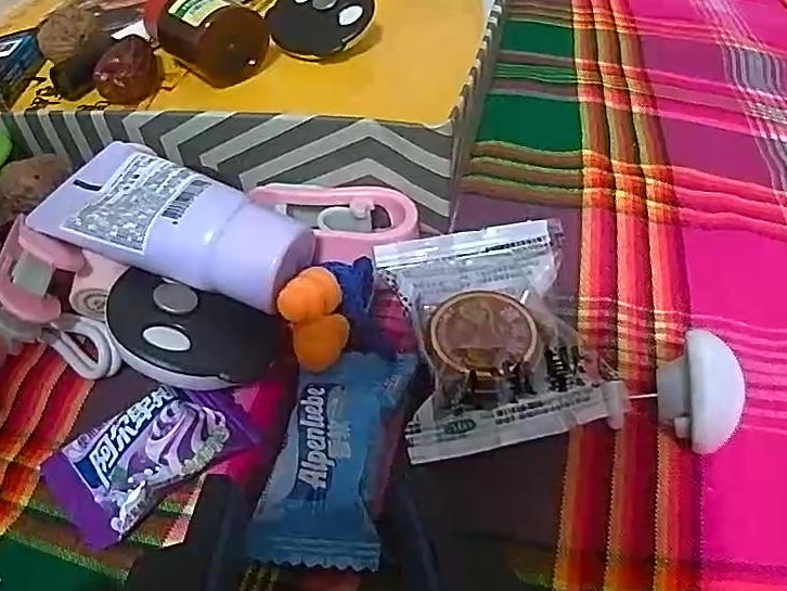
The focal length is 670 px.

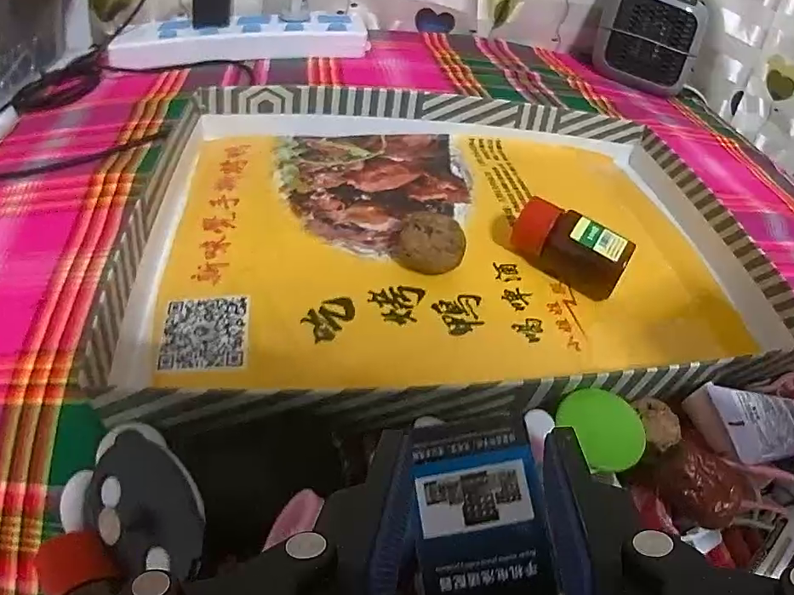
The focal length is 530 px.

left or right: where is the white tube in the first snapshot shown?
left
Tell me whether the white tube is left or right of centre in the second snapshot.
right
